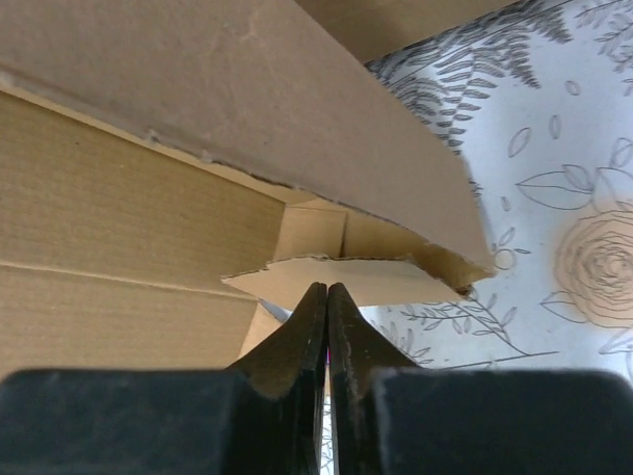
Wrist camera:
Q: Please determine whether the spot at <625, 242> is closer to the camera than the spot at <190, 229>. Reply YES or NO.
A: YES
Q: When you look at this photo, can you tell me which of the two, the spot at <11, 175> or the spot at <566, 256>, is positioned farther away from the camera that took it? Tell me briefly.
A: The spot at <566, 256> is further away.
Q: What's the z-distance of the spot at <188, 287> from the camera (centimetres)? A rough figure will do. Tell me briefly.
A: I'd estimate 19cm.
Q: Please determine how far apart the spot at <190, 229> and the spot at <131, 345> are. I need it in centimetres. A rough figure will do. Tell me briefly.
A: The distance is about 5cm.
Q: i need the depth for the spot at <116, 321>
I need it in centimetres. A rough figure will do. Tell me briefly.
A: About 17cm from the camera.
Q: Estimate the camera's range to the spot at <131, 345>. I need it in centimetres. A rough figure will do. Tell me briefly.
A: Roughly 18cm.
